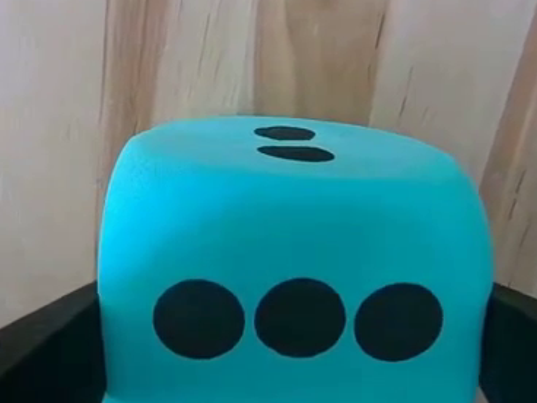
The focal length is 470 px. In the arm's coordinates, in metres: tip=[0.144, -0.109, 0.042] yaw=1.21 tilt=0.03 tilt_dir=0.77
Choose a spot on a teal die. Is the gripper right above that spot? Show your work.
Teal die: pixel (111, 368)
Going straight down, the gripper lands at: (293, 292)
Gap right in the image ≈ -0.036 m
Gap up in the image ≈ -0.003 m
Image right, in the arm's axes = (cos(yaw), sin(yaw)) = (cos(1.21), sin(1.21)) = (0.353, 0.936)
Image up, in the arm's axes = (-sin(yaw), cos(yaw)) = (-0.936, 0.353)
Move = gap right · image right + gap up · image up = -0.036 · (0.353, 0.936) + (-0.003) · (-0.936, 0.353) = (-0.010, -0.035) m
Goal = tip + move = (0.144, -0.109) + (-0.010, -0.035) = (0.134, -0.144) m
Length of the move = √((-0.010)² + (-0.035)²) = 0.036 m
Lined up (within 0.02 m)? 0.036 ≥ 0.02, so no
